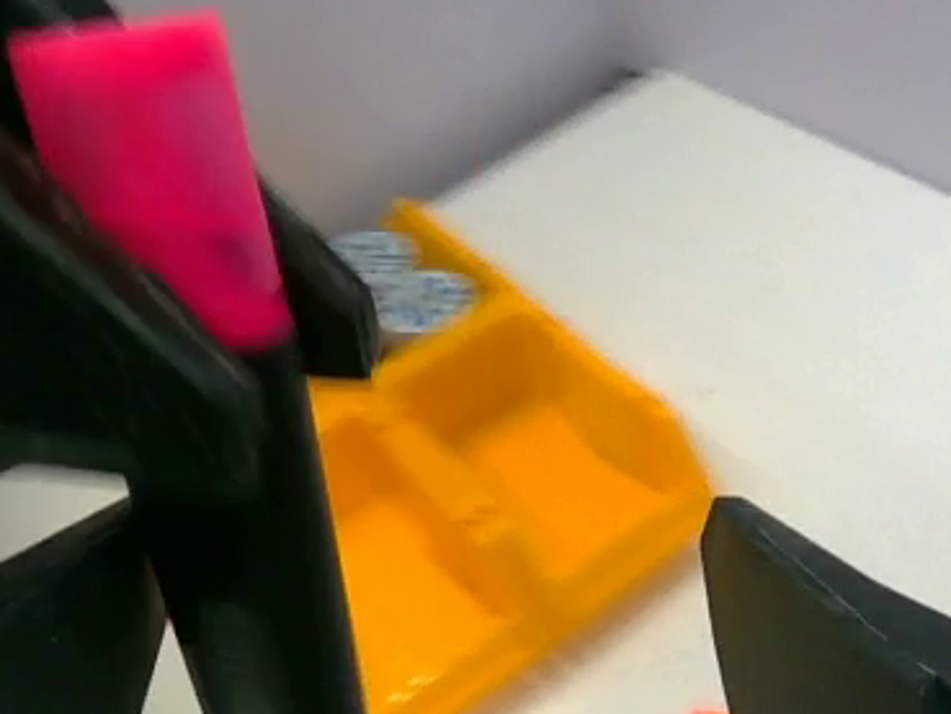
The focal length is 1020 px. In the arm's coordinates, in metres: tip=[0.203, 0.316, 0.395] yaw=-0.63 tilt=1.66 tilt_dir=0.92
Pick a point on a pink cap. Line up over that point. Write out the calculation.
Pink cap: pixel (130, 101)
Spot straight below the gripper: (436, 519)
Error right in the image ~ -0.015 m
Error up in the image ~ 0.000 m
Image right, in the arm's axes = (cos(yaw), sin(yaw)) = (cos(-0.63), sin(-0.63)) = (0.808, -0.589)
Image up, in the arm's axes = (-sin(yaw), cos(yaw)) = (0.589, 0.808)
Move = error right * image right + error up * image up = -0.015 * (0.808, -0.589) + 0.000 * (0.589, 0.808) = (-0.012, 0.009) m
New position = tip + move = (0.203, 0.316) + (-0.012, 0.009) = (0.191, 0.325) m
Distance to move = sqrt((-0.012)**2 + 0.009**2) = 0.015 m
Already lined up (within 0.02 m)? 0.015 < 0.02, so yes
